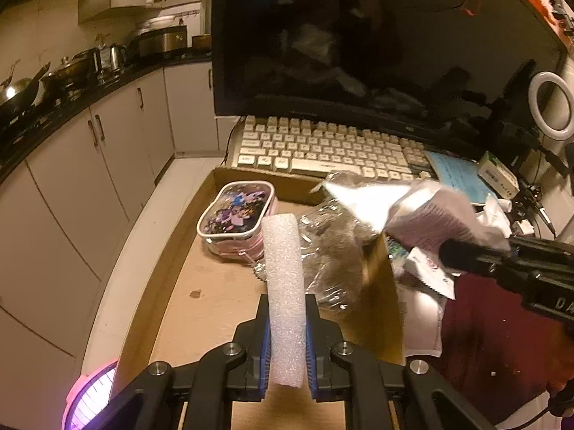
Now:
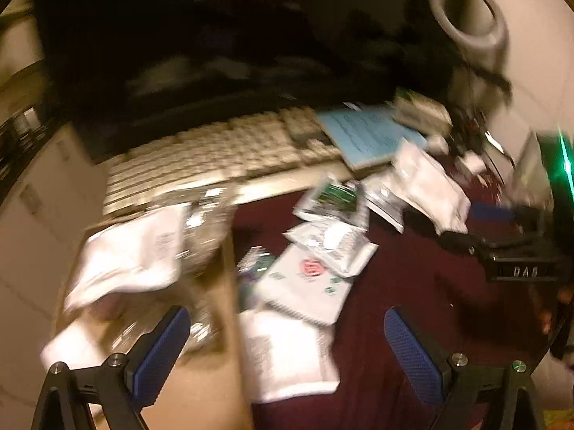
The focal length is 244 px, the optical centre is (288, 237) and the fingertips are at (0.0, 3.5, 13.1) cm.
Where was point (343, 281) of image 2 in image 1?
[450, 279]
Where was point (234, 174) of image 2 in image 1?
[368, 175]
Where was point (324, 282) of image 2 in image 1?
[441, 275]
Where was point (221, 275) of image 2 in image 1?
[374, 250]
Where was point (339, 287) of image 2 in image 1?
[449, 281]
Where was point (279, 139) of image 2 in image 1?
[400, 160]
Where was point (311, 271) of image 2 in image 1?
[431, 265]
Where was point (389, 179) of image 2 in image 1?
[481, 217]
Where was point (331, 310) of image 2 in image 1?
[449, 292]
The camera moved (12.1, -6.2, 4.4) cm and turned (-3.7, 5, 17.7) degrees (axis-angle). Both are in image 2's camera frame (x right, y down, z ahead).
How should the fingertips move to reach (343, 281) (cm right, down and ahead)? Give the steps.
Same point in image 1: (450, 279)
Lens distortion: too large to triangulate
Estimated depth ≈ 20.4 cm
Right of the camera ≈ 4.8 cm
Down from the camera ≈ 3.8 cm
From the fingertips = (right, down, depth) − fingertips = (4.8, 3.8, 20.4) − (0.0, 3.5, 13.1) = (4.8, 0.3, 7.3) cm
Between the fingers? no
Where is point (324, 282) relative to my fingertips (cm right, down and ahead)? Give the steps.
Same point in image 1: (441, 275)
Lens distortion: too large to triangulate
Estimated depth ≈ 19.9 cm
Right of the camera = (x − centre x) × depth ÷ focal length = (324 − 288) × 19.9 ÷ 244 = 2.9 cm
Down from the camera = (y − centre y) × depth ÷ focal length = (282 − 237) × 19.9 ÷ 244 = 3.7 cm
From the fingertips = (right, down, depth) − fingertips = (2.9, 3.7, 19.9) − (0.0, 3.5, 13.1) = (2.9, 0.2, 6.8) cm
Between the fingers? no
